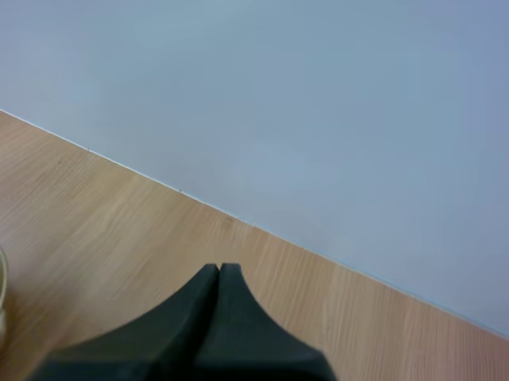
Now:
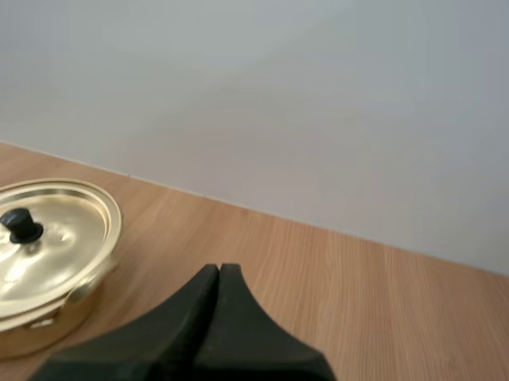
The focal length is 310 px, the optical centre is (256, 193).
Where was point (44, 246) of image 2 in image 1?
out of view
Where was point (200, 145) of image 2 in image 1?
[167, 131]
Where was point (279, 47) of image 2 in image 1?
out of view
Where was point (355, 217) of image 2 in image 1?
[376, 256]
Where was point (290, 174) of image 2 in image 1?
[291, 190]
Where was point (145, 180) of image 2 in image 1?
[107, 159]
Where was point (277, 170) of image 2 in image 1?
[273, 182]
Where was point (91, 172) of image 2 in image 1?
[40, 141]
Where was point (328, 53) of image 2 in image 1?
[378, 17]
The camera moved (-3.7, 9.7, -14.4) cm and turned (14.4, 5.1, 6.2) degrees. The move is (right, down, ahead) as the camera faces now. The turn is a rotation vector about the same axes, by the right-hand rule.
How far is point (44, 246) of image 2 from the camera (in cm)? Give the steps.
Same point in image 1: out of view, so can't triangulate
Depth ≈ 27.9 cm
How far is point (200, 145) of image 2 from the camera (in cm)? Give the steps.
Same point in image 1: (167, 131)
Lens distortion: small
With the camera's turn undone = (167, 131) rotated by (-14.4, -5.1, -6.2) degrees = (136, 221)
Shift in y = 221 − 145 = 76 px
Pixels from centre = 221 − 193 = 28 px
Depth = (focal length × move down − pixels from centre × move ahead) / shift = (310 × 9.7 − 28 × (-14.4)) / 76 = (3007 − (-403.2)) / 76 = 3410.2 / 76 = 44.9 cm
